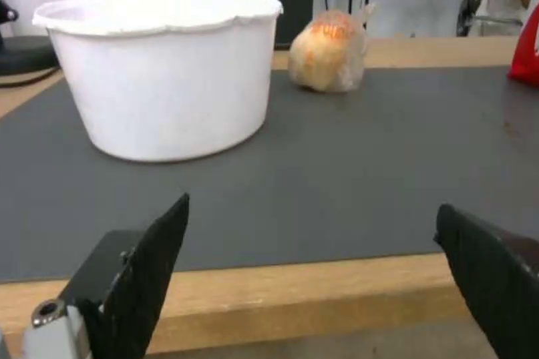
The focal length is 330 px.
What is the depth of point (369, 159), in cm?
30.7
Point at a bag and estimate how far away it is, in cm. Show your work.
Pixel: (328, 51)
Edge pixels: (293, 40), (365, 51)
Apparent size = sqrt((365 - 293)**2 + (51 - 40)**2) = 73 px
Actual size ~ 9.5 cm
Distance = focal length * actual size / apparent size = 330 * 9.5 / 73 = 42.9 cm
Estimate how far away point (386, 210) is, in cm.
24.7
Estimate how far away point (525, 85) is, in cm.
48.0
